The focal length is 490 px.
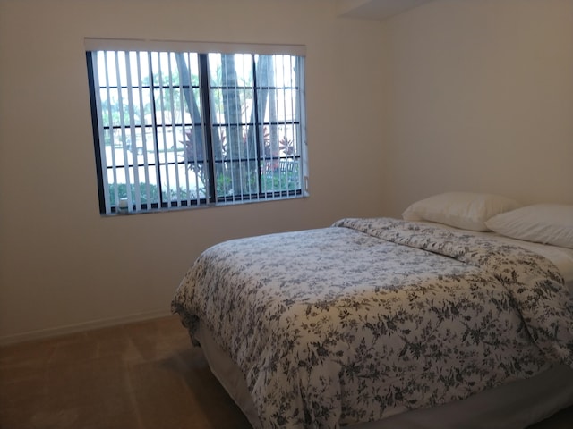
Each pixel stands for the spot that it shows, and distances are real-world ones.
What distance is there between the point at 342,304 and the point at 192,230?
2155 millimetres

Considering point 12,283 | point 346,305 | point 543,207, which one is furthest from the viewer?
point 12,283

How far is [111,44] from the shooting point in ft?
10.7

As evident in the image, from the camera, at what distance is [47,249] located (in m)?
3.30

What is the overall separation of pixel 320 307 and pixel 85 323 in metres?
2.33

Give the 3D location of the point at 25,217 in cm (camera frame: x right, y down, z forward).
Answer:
(-171, 2, 322)

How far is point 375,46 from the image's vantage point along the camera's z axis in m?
4.08

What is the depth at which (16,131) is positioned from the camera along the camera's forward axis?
3119mm

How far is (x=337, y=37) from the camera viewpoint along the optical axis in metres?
3.94

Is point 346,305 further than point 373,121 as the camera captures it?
No

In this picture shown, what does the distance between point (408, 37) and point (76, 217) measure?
9.22ft

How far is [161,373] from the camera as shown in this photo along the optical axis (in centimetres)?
279

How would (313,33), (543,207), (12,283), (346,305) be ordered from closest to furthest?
(346,305), (543,207), (12,283), (313,33)

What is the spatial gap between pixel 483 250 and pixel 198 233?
2.18 meters

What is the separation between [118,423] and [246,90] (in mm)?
2445

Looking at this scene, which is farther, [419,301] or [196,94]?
[196,94]

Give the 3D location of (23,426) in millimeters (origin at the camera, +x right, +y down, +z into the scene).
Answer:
(-1227, 993, 2299)

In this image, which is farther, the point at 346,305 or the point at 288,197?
the point at 288,197

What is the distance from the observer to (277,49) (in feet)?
12.2

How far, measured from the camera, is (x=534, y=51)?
288 cm

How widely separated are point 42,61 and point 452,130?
2.79 m

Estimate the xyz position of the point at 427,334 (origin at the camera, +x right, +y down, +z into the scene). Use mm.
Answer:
(511, 437, 1785)

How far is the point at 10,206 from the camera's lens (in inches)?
125
